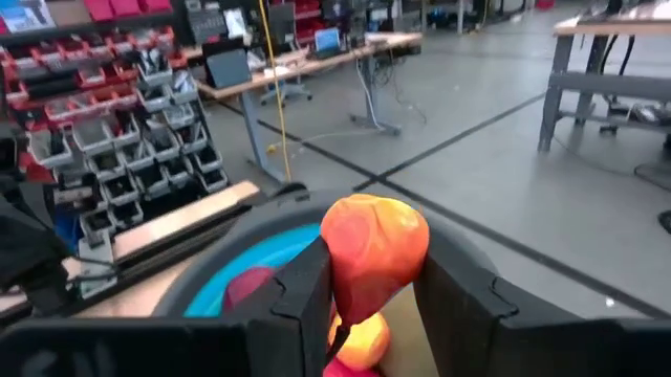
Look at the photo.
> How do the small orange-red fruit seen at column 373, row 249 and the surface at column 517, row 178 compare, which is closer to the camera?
the small orange-red fruit seen at column 373, row 249
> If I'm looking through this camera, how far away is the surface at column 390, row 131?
~10.2 ft
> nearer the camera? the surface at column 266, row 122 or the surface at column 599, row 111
the surface at column 599, row 111
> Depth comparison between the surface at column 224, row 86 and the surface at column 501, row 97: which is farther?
the surface at column 501, row 97
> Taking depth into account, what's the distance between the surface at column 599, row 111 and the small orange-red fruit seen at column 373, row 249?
~10.3 ft
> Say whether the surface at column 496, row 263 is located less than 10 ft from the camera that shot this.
yes
